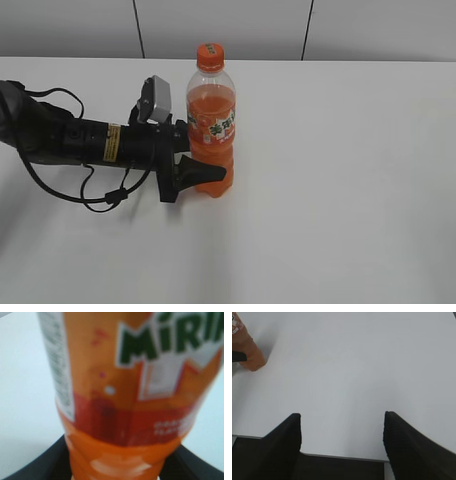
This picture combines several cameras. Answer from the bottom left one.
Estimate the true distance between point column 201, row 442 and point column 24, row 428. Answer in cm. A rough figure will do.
18

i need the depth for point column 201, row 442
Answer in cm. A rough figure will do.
17

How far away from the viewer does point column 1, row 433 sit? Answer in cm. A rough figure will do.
18

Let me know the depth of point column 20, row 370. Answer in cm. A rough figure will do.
26

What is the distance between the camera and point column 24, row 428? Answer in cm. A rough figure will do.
18

